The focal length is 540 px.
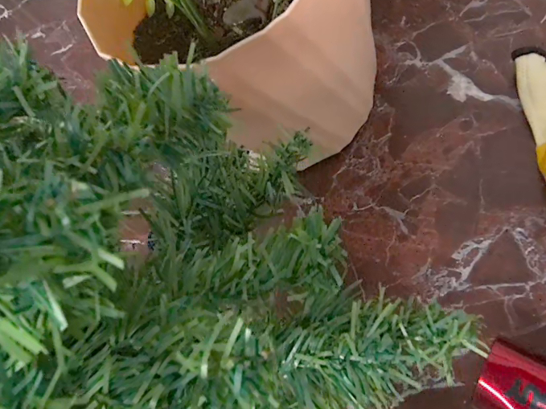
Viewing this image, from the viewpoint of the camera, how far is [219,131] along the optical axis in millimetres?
220

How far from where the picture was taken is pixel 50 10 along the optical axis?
2.371 feet

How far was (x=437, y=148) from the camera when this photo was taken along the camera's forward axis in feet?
1.440

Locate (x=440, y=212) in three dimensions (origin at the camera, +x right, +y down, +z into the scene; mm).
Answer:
(132, 6, 419)

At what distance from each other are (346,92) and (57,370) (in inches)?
12.41

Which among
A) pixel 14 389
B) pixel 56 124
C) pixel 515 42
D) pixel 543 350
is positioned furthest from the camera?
pixel 515 42

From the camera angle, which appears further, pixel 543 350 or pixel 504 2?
pixel 504 2

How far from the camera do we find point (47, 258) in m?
0.128

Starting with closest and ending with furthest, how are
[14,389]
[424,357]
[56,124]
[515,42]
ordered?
[14,389] < [56,124] < [424,357] < [515,42]

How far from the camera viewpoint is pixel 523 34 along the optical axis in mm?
445

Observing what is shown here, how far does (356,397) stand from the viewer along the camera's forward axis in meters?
0.236

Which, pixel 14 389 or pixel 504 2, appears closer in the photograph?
pixel 14 389

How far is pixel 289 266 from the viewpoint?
237 millimetres

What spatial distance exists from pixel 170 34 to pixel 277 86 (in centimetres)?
13.0

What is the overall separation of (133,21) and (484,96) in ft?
0.954

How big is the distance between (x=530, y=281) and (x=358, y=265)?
0.416 ft

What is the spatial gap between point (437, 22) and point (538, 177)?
168mm

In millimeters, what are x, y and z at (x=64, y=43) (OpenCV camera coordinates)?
(-256, -186, 683)

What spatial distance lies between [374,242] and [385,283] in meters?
0.033

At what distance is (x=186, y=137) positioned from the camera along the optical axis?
0.215 m

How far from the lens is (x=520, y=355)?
325 millimetres

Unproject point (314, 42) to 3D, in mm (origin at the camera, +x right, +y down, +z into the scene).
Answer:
(27, -95, 336)
